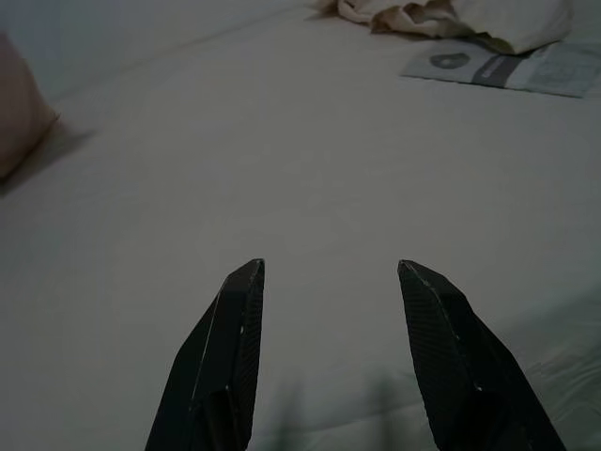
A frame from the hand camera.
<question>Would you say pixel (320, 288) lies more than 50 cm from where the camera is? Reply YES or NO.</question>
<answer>NO</answer>
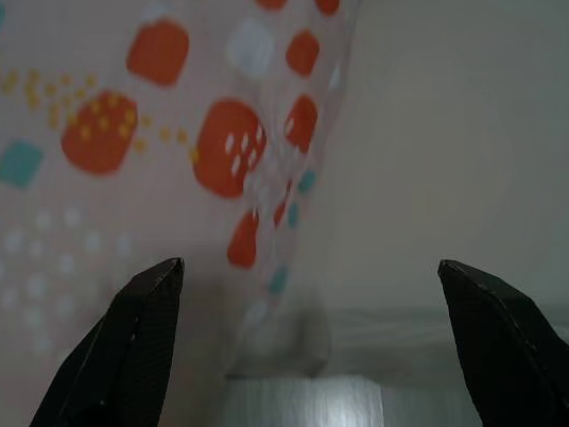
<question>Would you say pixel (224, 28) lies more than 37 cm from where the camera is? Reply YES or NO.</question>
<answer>NO</answer>
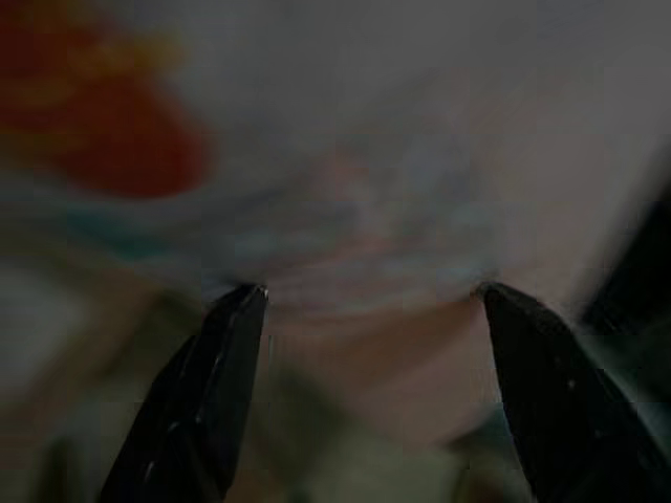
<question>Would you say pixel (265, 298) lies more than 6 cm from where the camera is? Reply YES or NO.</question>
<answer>YES</answer>
